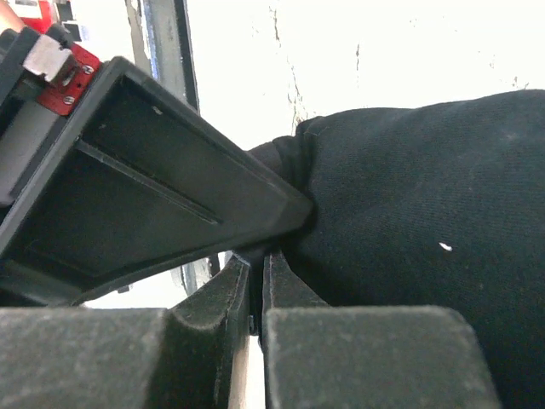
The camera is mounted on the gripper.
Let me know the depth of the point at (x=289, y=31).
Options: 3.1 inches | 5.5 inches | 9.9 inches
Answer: 5.5 inches
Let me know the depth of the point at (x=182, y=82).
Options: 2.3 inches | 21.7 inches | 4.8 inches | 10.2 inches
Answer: 10.2 inches
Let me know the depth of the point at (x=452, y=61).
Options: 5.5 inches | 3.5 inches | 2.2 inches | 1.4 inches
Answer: 3.5 inches
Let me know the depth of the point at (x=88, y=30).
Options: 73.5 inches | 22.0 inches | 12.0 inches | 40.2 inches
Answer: 22.0 inches
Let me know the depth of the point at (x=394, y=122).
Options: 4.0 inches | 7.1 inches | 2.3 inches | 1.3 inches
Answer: 4.0 inches
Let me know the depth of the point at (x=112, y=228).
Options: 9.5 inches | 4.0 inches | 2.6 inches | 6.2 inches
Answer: 4.0 inches
